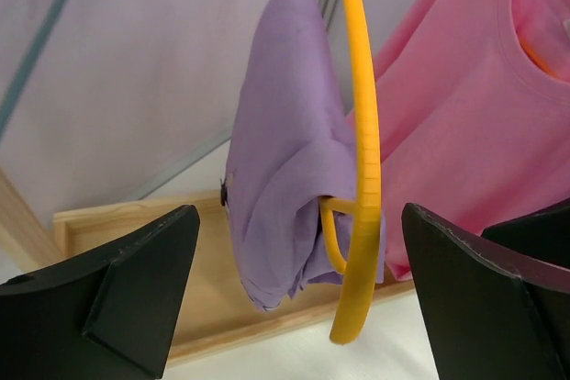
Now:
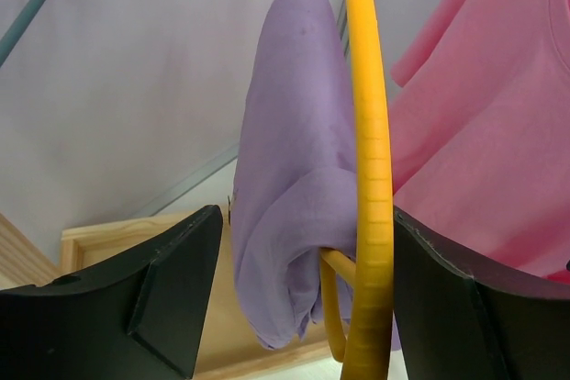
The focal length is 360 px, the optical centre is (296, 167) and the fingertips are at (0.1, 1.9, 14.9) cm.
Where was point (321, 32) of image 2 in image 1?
[314, 31]
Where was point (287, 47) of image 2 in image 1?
[283, 44]
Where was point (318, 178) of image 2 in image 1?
[318, 147]
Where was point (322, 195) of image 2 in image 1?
[322, 159]
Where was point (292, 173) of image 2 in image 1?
[295, 144]
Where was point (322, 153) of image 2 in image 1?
[319, 128]
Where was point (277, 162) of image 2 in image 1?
[279, 137]
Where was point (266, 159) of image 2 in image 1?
[269, 135]
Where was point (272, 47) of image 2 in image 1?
[267, 44]
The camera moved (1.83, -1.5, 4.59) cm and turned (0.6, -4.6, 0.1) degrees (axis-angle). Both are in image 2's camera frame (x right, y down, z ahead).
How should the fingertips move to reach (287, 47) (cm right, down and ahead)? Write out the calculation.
In image 1: (283, 44)
Lens distortion: small
With the camera's turn undone = (283, 44) rotated by (-0.6, 4.6, -0.1) degrees = (312, 48)
Shift in x = 312 − 287 = 25 px
Pixels from centre = 312 − 296 = 16 px
Depth = (focal length × move right − pixels from centre × move ahead) ÷ shift = (360 × 1.83 − 16 × 4.59) ÷ 25 = (658.8 − 73.44) ÷ 25 = 585.36 ÷ 25 = 23.4 cm
Right of the camera = (x − centre x) × depth ÷ focal length = (287 − 296) × 23.4 ÷ 360 = -0.6 cm
Down from the camera = (y − centre y) × depth ÷ focal length = (47 − 167) × 23.4 ÷ 360 = -7.8 cm
From the fingertips = (right, down, depth) − fingertips = (-0.6, -7.8, 23.4) − (0.1, 1.9, 14.9) = (-0.7, -9.7, 8.5) cm
Between the fingers? no
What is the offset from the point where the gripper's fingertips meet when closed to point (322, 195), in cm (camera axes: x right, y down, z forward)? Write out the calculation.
In image 1: (322, 159)
Lens distortion: small
With the camera's turn undone = (322, 159) rotated by (-0.6, 4.6, -0.1) degrees = (351, 163)
Shift in y = 163 − 195 = -32 px
Pixels from centre = 163 − 167 = -4 px
Depth = (focal length × move down − pixels from centre × move ahead) ÷ shift = (360 × (-1.5) − (-4) × 4.59) ÷ (-32) = (-540 − (-18.36)) ÷ (-32) = -521.64 ÷ (-32) = 16.3 cm
Right of the camera = (x − centre x) × depth ÷ focal length = (322 − 296) × 16.3 ÷ 360 = 1.2 cm
Down from the camera = (y − centre y) × depth ÷ focal length = (195 − 167) × 16.3 ÷ 360 = 1.3 cm
From the fingertips = (right, down, depth) − fingertips = (1.2, 1.3, 16.3) − (0.1, 1.9, 14.9) = (1.1, -0.6, 1.4) cm
Between the fingers? maybe
